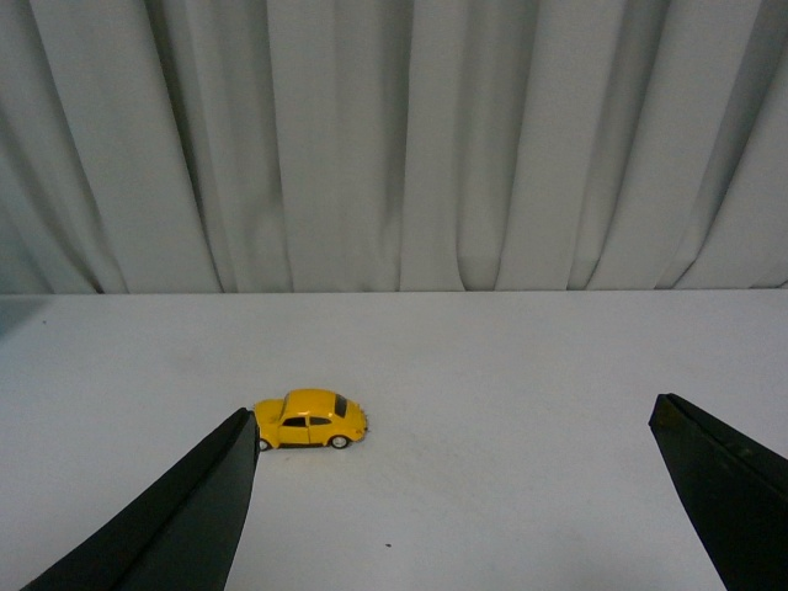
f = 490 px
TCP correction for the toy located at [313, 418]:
left 0.074 metres, down 0.210 metres
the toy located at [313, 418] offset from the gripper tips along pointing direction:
0.219 metres
